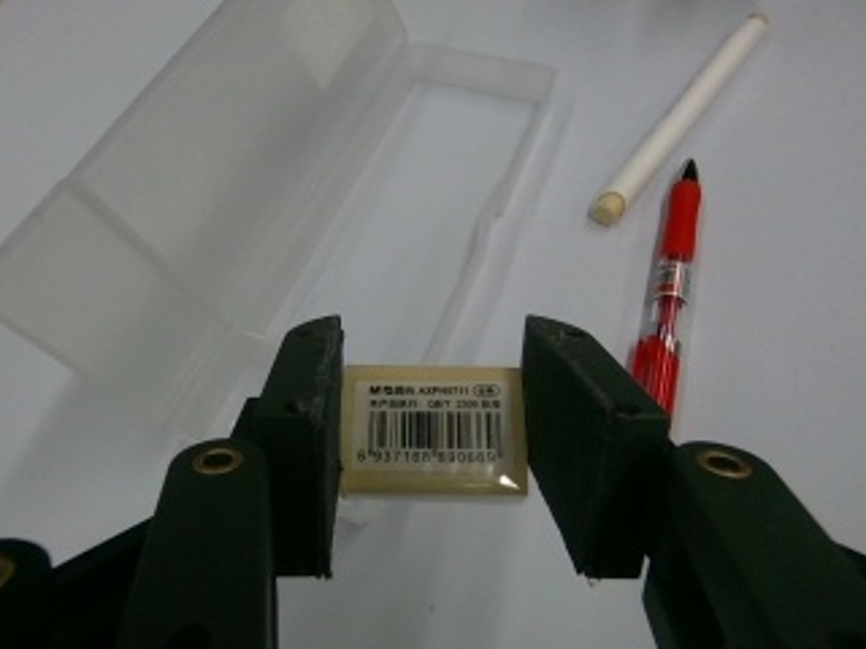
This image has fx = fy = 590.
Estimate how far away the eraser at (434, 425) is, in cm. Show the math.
Real span ≈ 2.0 cm
Edge pixels: (434, 366), (434, 493)
Span in pixels = 493 − 366 = 127 px
Depth = focal length × real span ÷ span in pixels = 590 × 2.0 ÷ 127 = 9.3 cm
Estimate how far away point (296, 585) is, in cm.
18.4
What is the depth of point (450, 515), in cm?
19.0
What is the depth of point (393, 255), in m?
0.242
